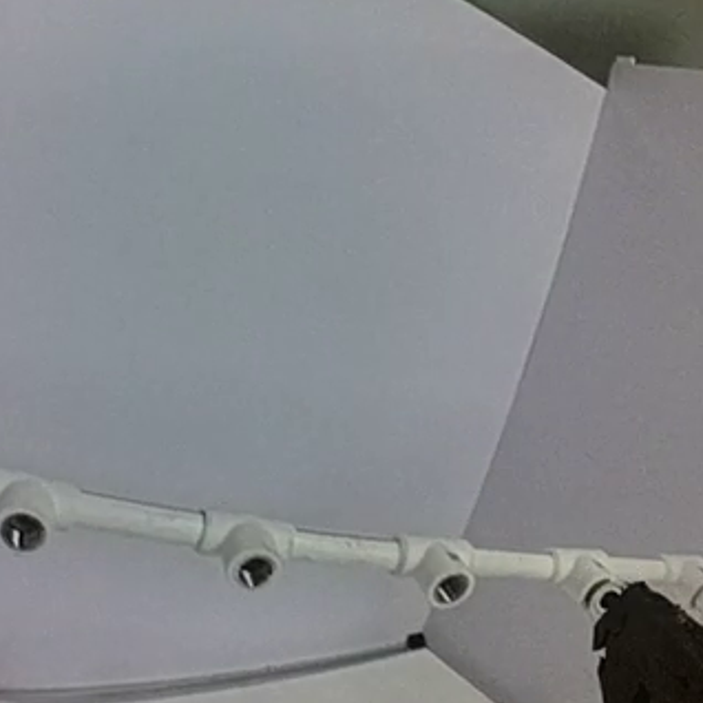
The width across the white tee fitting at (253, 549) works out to 5.7 centimetres.
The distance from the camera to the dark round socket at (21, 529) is 41.0 centimetres.
